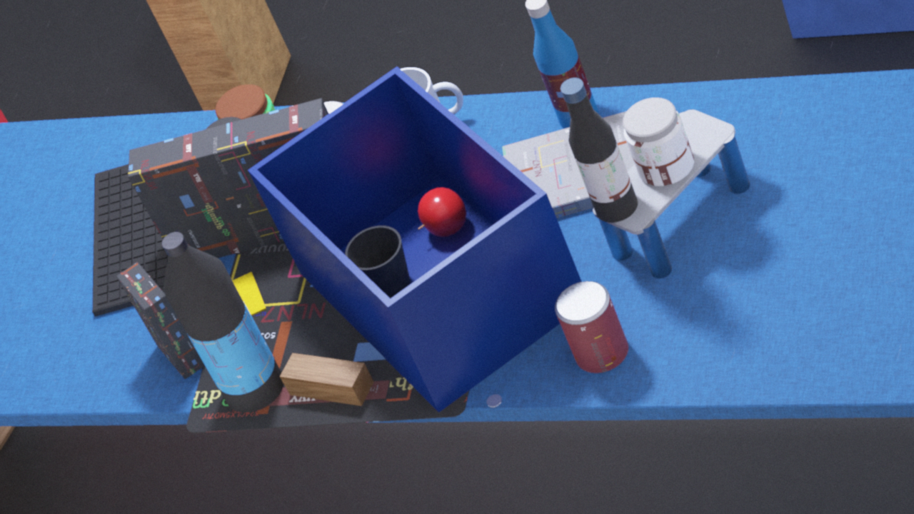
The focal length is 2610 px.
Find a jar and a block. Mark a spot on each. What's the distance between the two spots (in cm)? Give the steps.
Jar: pixel (658, 142), depth ≈ 347.0 cm
Block: pixel (327, 379), depth ≈ 356.0 cm
Difference in the image plane ≈ 54.8 cm
Depth difference = 356.0 - 347.0 = 9.0 cm
Distance = sqrt(difference in the image plane^2 + depth difference^2) = sqrt(54.8^2 + 9.0^2) = 55.5 cm
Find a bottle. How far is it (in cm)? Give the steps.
Position in the image: (555, 58)
Opposite edges: (538, 67), (577, 52)
Span in pixels = sqrt((577 - 538)^2 + (67 - 52)^2) = 42 px
Real span ≈ 5.9 cm
Depth = focal length * real span / span in pixels = 2610 * 5.9 / 42 = 366.6 cm
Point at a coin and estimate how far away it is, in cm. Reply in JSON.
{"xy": [494, 400], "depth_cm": 349.8}
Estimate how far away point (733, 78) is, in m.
4.855
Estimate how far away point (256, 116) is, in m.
3.730
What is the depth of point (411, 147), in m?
3.759
